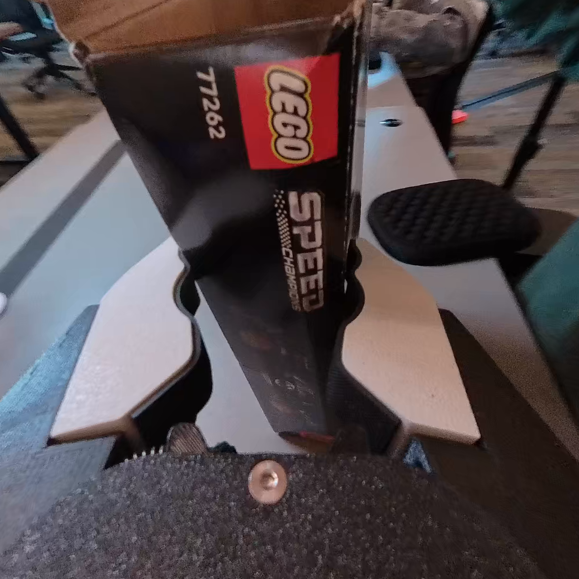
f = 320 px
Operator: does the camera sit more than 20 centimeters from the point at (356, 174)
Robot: No
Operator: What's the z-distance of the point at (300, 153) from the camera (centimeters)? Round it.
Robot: Approximately 6 centimeters
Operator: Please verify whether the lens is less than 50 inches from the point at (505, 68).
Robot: No
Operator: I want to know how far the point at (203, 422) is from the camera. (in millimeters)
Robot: Approximately 272 millimeters
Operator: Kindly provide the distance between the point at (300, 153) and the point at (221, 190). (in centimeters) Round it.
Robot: Approximately 2 centimeters
